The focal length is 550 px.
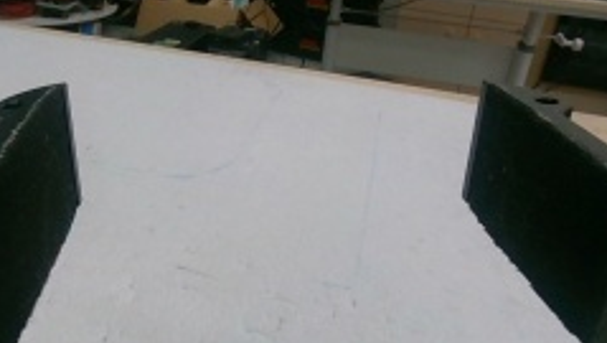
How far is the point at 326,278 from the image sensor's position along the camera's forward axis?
218mm

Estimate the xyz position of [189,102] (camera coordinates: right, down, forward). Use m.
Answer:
(-0.077, -0.046, 0.362)

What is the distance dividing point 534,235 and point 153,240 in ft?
0.520

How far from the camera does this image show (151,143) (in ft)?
0.986

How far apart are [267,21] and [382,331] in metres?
2.661

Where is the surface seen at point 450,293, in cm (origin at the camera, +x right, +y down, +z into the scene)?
(5.5, 4.6, 22.3)

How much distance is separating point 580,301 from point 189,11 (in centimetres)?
256.6

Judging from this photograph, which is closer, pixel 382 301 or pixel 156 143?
pixel 382 301

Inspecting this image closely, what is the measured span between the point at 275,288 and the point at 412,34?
1716 millimetres

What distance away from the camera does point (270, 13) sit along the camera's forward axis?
2.763 metres

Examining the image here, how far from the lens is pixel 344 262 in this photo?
9.02 inches

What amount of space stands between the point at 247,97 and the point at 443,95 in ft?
0.518

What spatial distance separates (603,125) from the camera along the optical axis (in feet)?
1.493

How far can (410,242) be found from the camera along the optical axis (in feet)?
0.823

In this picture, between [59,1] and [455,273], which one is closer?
[455,273]

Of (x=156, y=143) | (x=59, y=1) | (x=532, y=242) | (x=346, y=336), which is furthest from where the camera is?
(x=59, y=1)

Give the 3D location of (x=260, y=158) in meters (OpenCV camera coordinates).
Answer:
(-0.024, -0.007, 0.302)

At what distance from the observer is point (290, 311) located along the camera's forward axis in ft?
0.651

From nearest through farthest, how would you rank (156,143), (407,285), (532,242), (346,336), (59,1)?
(532,242), (346,336), (407,285), (156,143), (59,1)

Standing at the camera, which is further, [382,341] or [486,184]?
[382,341]

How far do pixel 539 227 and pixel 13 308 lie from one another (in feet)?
0.287

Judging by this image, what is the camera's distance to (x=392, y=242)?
0.815 feet

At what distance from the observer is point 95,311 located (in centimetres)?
18.2
